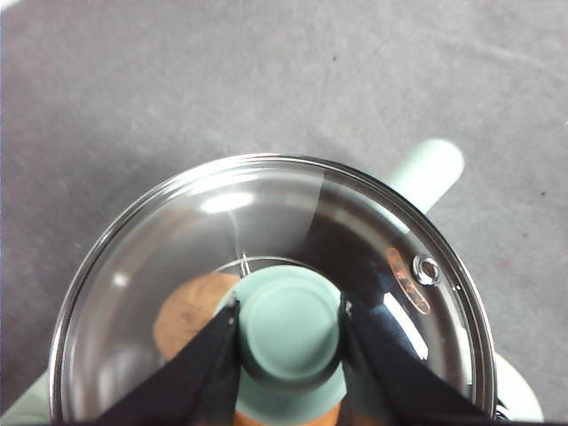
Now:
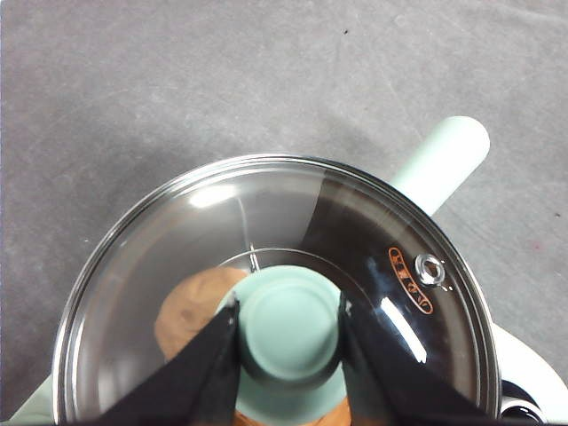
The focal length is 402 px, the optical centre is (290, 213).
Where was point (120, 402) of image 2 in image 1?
on the gripper
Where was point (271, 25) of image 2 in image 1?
[264, 48]
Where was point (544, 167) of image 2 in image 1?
[513, 191]
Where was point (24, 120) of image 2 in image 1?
[20, 125]
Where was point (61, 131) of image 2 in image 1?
[57, 138]
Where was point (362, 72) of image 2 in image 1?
[349, 96]
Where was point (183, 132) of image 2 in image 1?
[177, 144]
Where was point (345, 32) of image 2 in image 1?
[334, 59]
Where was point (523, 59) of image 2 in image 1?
[495, 92]
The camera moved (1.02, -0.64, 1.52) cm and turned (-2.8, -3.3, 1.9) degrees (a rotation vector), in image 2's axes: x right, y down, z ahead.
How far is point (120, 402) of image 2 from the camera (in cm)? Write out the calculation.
Match in image 1: it moves with the camera, so can't triangulate
Depth ≈ 7.3 cm
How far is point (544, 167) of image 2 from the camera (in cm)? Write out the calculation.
Match in image 1: (513, 191)
Lens distortion: small
Without the rotation = (513, 191) rotated by (2.8, 3.3, -1.9) degrees = (544, 162)
Disparity in y = 162 - 167 = -5 px, too small to triangulate
Depth ≈ 35.0 cm
